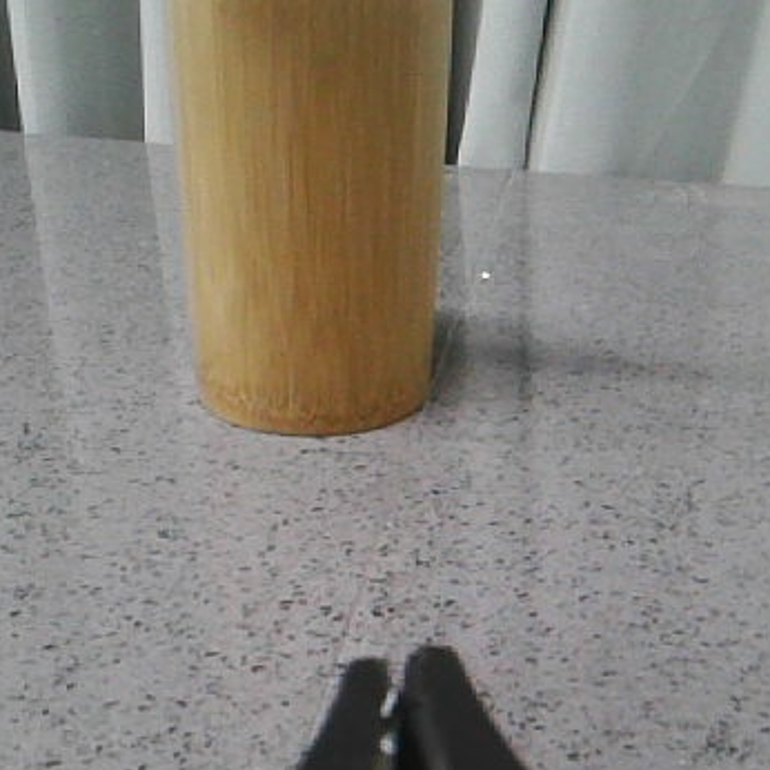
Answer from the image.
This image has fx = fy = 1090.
tool-frame up/down offset to the bamboo holder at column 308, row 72:
6 centimeters up
the bamboo holder L/R of the jaws:
left
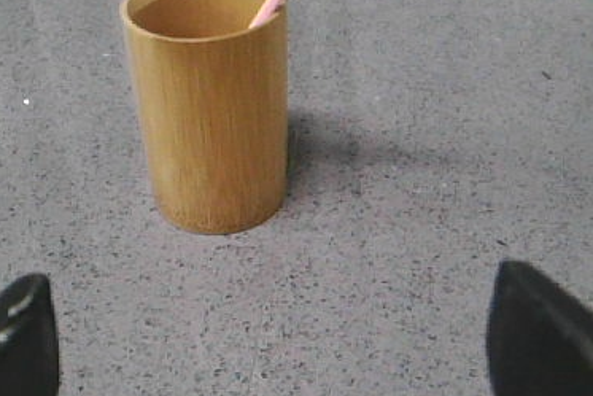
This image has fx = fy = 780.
the bamboo holder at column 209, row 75 L/R of the jaws:
left
